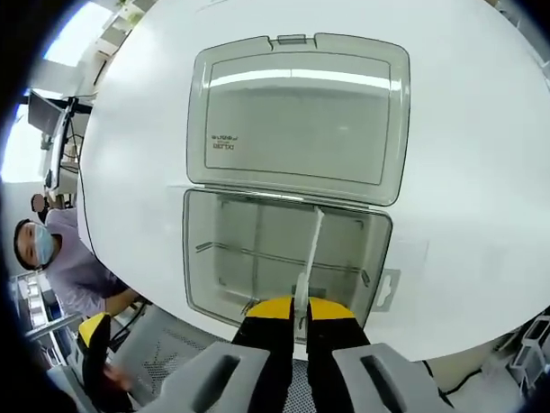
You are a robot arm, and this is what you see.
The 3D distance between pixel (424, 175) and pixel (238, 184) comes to 169 mm.
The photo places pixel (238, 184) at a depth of 143 mm.
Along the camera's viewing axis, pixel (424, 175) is 137 mm out.
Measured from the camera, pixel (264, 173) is 140 mm away.
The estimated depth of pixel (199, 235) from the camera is 172 mm.
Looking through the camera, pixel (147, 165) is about 227 mm away.
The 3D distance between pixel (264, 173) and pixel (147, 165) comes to 203 mm.
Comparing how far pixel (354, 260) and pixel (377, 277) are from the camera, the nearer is pixel (377, 277).
